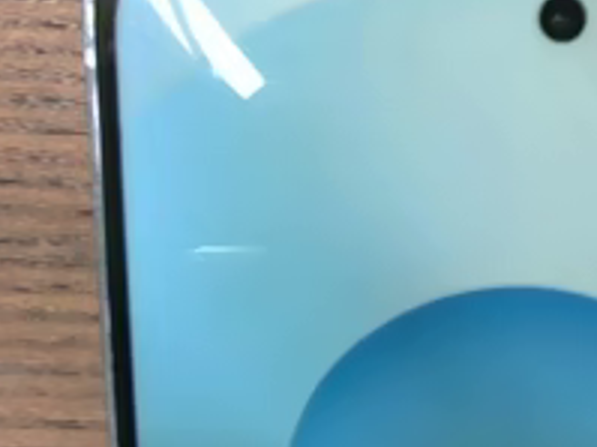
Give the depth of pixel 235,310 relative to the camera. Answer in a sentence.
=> I'd estimate 85 mm.
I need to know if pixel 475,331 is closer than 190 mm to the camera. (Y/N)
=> Y
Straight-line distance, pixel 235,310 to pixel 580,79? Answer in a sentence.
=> The distance is about 34 mm.
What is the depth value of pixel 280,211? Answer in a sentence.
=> The depth is 81 mm.
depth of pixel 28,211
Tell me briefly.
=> 93 mm from the camera.
